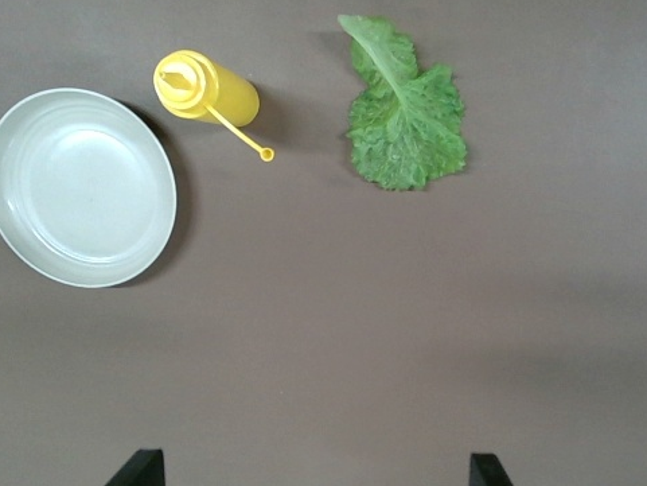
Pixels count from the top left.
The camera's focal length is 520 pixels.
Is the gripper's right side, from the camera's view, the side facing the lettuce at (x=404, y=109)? Yes
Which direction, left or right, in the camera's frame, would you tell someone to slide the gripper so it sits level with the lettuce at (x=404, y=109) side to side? Right
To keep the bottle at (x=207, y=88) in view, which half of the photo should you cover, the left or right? Right
